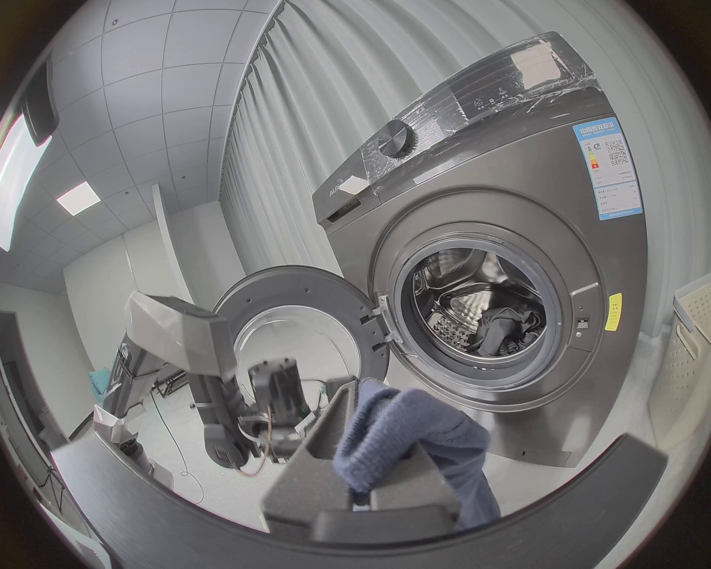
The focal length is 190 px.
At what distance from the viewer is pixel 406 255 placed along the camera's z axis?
36.1 centimetres

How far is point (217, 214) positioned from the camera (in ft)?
13.060

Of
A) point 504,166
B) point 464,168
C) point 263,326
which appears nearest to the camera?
point 504,166

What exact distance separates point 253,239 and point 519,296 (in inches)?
124.92

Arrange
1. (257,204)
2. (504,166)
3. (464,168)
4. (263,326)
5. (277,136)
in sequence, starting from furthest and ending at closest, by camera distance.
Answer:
(257,204) → (277,136) → (263,326) → (464,168) → (504,166)

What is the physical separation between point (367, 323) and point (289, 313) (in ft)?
0.583

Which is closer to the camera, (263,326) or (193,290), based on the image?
(263,326)

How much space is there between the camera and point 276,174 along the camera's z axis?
5.134ft

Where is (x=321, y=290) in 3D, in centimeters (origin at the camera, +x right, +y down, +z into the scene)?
(-7.5, 1.5, 41.3)

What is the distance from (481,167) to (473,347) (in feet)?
1.676

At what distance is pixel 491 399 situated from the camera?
1.057 ft

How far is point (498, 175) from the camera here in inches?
7.40

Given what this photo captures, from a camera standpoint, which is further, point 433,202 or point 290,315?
point 290,315

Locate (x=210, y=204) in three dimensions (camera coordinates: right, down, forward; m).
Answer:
(-3.660, -1.989, 3.925)

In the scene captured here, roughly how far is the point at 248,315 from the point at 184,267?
4573 mm

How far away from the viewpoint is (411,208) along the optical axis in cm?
30.4

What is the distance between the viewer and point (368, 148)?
307mm

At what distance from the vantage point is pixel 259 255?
9.178ft

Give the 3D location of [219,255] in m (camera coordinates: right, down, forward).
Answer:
(-3.161, -0.650, 3.854)

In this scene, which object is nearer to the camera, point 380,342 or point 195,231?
point 380,342

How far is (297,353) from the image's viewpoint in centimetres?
40.8

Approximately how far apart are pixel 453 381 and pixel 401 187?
1.389 ft

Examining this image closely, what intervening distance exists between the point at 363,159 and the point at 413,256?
0.205 m
